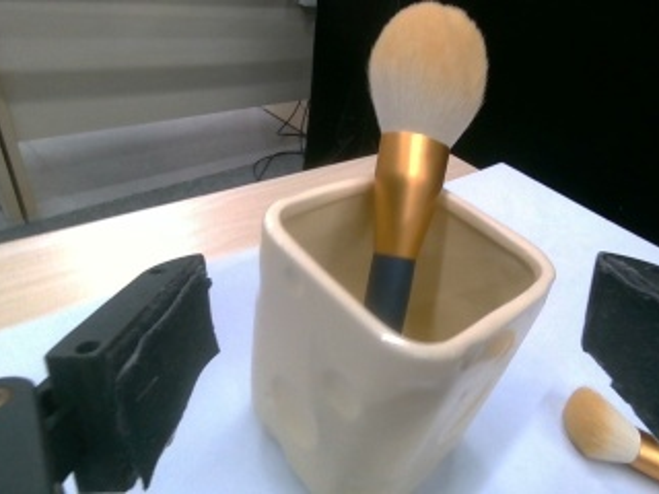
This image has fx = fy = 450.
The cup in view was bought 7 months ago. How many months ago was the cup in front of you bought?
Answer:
7 months ago
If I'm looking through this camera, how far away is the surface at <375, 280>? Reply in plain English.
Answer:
About 166 mm from the camera.
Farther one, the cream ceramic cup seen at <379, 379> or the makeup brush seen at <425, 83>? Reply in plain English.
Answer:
That would be the makeup brush.
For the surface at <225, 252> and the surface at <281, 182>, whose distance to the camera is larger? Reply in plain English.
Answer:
My answer is the surface at <281, 182>.
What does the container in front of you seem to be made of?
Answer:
It seems to be made of glazed ceramic.
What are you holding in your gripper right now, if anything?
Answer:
I don't appear to be holding anything; my gripper's jaws are open.
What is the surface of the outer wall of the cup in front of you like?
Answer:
It is glossy with shallow, rounded dimples.
